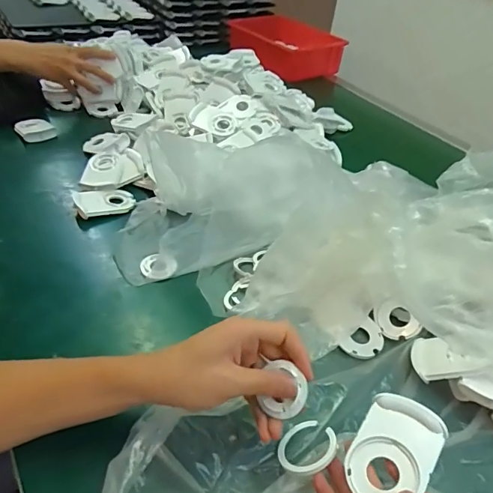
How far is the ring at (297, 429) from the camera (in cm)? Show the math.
Opposite edges: (277, 447), (337, 447)
Actual size ≈ 5.1 cm
Size in the image = 337 − 277 = 60 px
Focal length ≈ 420 px
Depth = focal length × actual size ÷ size in the image = 420 × 5.1 ÷ 60 = 35.7 cm
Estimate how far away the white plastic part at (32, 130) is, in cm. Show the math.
Opposite edges: (17, 134), (54, 126)
Actual size ≈ 6.7 cm
Size in the image = √((54 − 17)² + (134 − 126)²) = 38 px
Depth = focal length × actual size ÷ size in the image = 420 × 6.7 ÷ 38 = 74.1 cm
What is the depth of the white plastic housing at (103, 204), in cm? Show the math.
Opposite edges: (74, 204), (136, 203)
Actual size ≈ 9.0 cm
Size in the image = √((136 − 74)² + (204 − 203)²) = 62 px
Depth = focal length × actual size ÷ size in the image = 420 × 9.0 ÷ 62 = 61.0 cm
